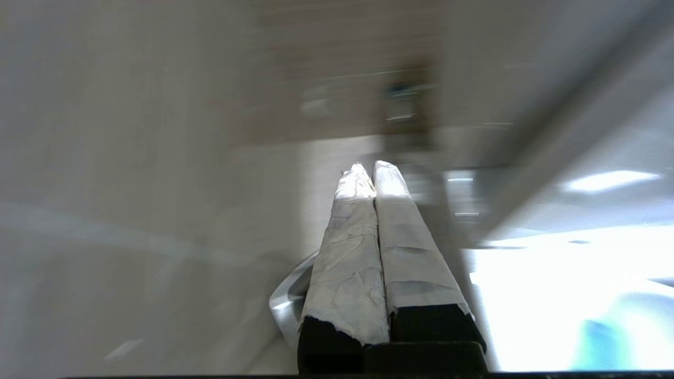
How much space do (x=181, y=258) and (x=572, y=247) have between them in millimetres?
420

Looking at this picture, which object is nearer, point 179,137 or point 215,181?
point 179,137

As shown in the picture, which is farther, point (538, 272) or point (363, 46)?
point (363, 46)

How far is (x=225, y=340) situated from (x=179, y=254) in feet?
0.436

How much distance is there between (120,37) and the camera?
0.757 feet

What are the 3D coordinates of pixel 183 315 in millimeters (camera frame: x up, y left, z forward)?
(-105, 134, 291)

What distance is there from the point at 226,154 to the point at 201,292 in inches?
6.30

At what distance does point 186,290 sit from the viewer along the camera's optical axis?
297 mm

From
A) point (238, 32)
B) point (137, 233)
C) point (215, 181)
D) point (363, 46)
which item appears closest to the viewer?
point (137, 233)

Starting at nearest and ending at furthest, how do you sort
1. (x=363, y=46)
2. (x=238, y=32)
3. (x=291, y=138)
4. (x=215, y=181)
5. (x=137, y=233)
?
(x=137, y=233)
(x=215, y=181)
(x=238, y=32)
(x=363, y=46)
(x=291, y=138)

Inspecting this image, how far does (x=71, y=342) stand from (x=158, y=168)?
0.432 feet

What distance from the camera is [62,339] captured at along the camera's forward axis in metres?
0.179

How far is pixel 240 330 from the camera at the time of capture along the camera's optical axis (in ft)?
1.352

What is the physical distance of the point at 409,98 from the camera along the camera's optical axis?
0.739 m

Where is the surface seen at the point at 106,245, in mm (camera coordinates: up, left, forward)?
(-32, 146, 210)

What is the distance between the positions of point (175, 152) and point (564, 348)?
45.0 centimetres

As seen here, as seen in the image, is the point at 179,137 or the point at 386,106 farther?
the point at 386,106

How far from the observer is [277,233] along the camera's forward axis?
586 millimetres

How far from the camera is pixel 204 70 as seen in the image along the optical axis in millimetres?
351

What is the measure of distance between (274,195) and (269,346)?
24.3 cm

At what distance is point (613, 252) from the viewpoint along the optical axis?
387mm

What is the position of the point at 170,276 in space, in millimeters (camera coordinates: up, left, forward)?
(-67, 137, 275)

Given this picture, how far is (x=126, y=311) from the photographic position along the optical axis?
0.224 m
